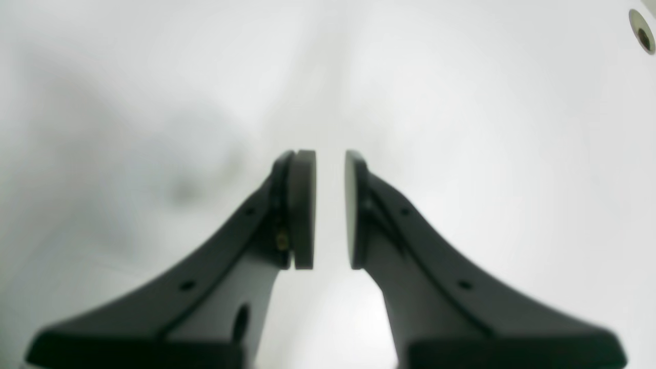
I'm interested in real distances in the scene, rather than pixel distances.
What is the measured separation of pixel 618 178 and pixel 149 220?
0.450 metres

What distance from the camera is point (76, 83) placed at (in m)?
0.188

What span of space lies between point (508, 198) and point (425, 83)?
0.435 ft

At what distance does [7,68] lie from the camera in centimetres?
17.9

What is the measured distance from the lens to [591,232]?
0.283 meters

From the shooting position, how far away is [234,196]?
205 mm

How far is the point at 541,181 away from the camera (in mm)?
274

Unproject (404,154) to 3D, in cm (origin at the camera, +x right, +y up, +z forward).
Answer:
(6.5, 2.7, 24.1)

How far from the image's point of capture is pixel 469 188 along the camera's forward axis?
25.4cm

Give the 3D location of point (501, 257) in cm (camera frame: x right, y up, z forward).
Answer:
(15.7, -6.6, 25.5)

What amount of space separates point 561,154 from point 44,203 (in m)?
0.434

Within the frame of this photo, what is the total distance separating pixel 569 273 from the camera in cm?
27.1

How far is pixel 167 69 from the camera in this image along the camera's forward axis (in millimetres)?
202

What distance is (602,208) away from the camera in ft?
0.950

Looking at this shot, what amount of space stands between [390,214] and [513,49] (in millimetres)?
298

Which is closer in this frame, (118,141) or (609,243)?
(118,141)

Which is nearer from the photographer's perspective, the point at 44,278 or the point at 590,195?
the point at 44,278

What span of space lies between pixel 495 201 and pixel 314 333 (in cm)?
19.7

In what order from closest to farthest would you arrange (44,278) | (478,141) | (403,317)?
(403,317) → (44,278) → (478,141)

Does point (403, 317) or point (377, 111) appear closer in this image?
point (403, 317)

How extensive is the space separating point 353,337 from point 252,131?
0.580ft

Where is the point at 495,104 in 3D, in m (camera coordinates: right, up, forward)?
(0.161, 0.078, 0.270)

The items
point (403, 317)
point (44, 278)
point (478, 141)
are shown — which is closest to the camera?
point (403, 317)
